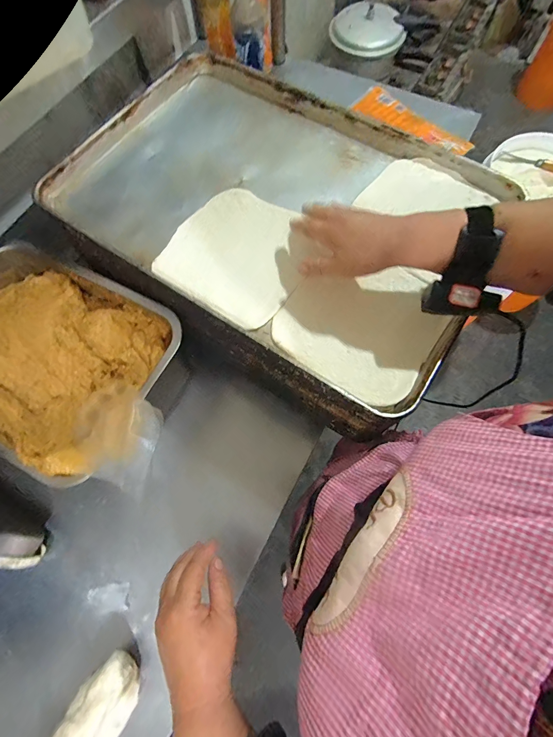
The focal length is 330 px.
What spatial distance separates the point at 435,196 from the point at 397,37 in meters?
1.25

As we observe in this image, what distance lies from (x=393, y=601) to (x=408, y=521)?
1.96 inches

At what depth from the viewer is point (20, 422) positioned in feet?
1.54

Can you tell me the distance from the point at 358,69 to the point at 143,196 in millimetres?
1385

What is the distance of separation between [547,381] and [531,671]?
65.84 inches

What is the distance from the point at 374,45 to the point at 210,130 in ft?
3.95

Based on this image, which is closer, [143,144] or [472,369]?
[143,144]

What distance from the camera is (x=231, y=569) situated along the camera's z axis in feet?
1.70

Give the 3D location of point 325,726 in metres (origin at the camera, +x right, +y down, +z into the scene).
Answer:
(0.030, 0.219, 0.203)

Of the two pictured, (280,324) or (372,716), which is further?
(280,324)

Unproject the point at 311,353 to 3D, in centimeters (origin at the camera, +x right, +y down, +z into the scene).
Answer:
(4.3, -1.9, 40.9)

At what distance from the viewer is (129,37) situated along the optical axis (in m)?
0.77

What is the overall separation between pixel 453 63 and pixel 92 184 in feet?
6.90

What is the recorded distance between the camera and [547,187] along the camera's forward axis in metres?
0.89

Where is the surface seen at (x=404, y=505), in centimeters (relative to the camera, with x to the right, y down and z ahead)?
(9.5, 10.2, 24.8)

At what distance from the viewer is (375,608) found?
219mm

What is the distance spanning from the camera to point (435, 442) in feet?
0.89

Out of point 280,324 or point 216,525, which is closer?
point 280,324

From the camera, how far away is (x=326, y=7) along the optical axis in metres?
1.47

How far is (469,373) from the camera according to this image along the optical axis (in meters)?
1.35

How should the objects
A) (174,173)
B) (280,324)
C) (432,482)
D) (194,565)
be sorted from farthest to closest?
(174,173), (280,324), (194,565), (432,482)

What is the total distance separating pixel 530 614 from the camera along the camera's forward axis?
15.8cm

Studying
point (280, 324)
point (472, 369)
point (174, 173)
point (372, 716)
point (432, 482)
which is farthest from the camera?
point (472, 369)
